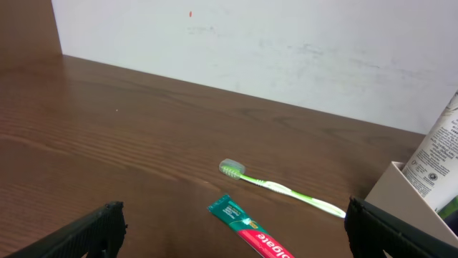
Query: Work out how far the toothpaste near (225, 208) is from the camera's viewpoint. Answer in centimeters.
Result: ~29.0 centimeters
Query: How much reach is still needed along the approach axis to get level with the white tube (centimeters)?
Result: ~12.9 centimeters
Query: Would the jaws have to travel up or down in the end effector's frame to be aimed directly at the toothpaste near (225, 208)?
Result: down
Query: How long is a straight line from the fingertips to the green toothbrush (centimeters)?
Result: ~26.0 centimeters
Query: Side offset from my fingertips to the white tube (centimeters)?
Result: 21.2 centimeters right
